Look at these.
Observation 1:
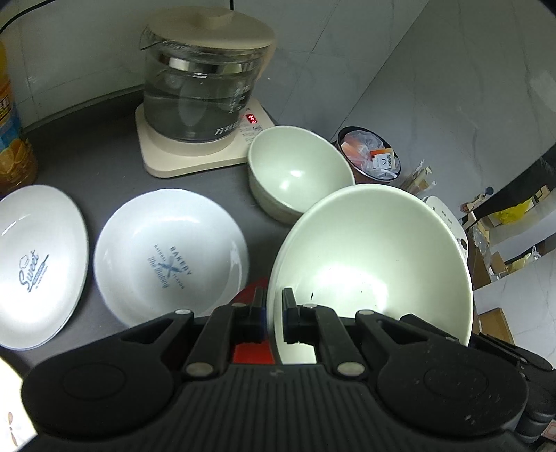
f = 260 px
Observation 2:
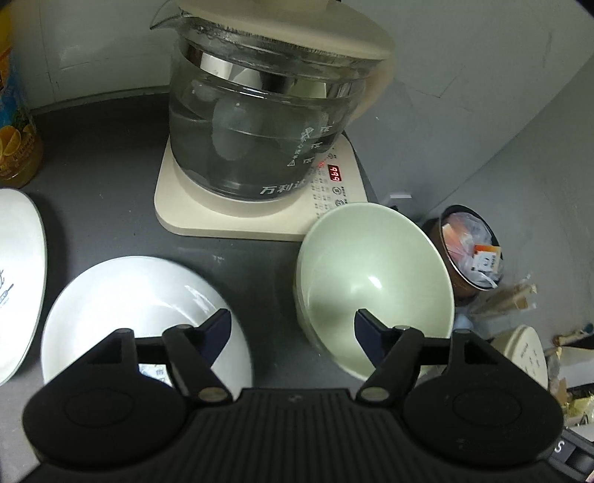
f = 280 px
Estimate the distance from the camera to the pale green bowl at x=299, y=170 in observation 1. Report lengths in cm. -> 37.6
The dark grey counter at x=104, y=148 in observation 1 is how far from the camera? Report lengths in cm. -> 30.4
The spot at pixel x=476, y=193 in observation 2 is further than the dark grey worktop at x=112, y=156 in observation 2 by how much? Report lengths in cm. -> 43.7
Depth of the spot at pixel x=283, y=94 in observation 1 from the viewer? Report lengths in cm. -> 59.0
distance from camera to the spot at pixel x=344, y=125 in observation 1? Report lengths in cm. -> 93.5
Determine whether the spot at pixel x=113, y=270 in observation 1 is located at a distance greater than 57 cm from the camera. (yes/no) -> no
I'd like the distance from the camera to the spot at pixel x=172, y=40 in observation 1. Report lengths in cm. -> 17.8
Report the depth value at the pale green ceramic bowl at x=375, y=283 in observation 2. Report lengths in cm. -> 26.1
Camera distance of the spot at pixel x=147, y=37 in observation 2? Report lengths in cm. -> 18.9
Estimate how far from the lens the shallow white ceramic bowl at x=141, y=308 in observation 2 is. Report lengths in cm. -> 19.1
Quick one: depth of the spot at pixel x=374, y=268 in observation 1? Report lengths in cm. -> 20.1
